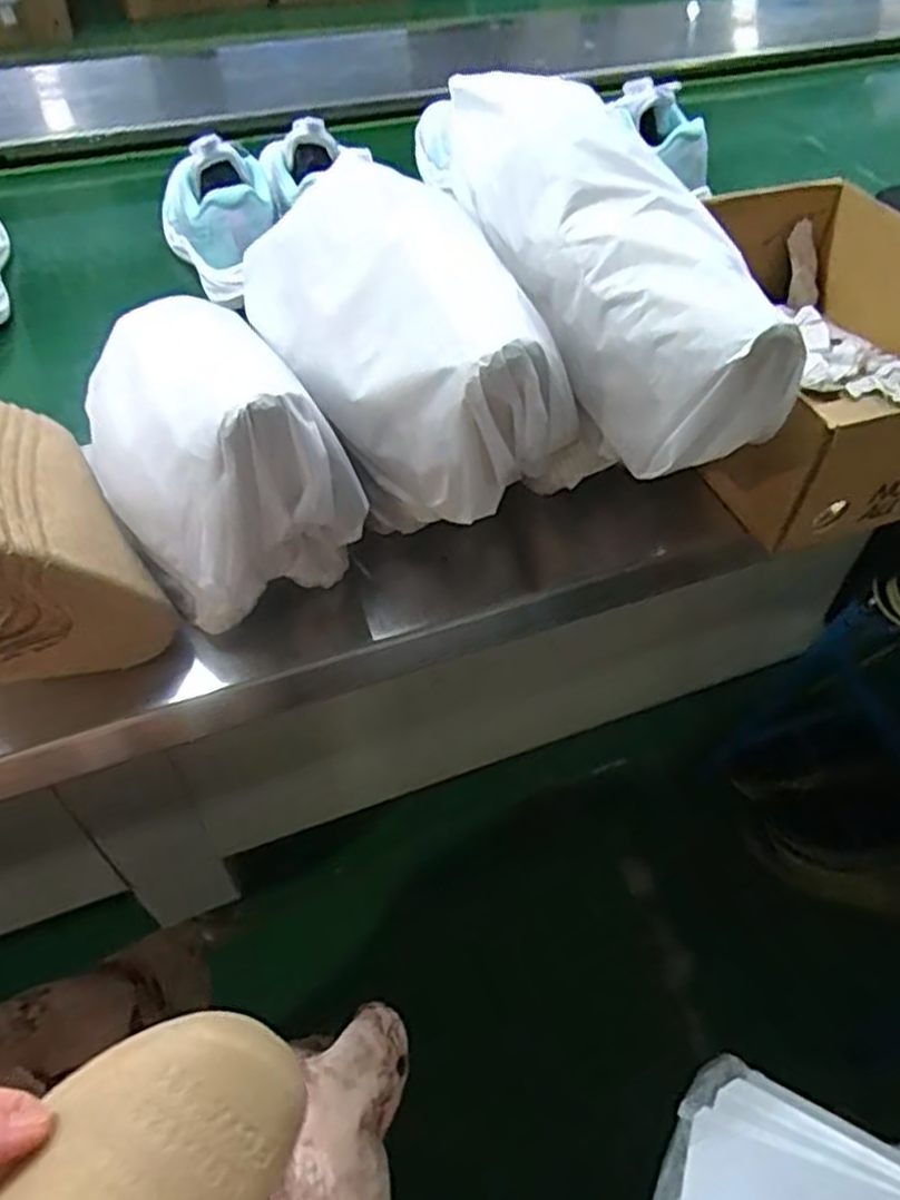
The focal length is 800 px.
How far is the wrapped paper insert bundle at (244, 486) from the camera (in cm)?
43.1
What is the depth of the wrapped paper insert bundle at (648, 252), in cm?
40.7
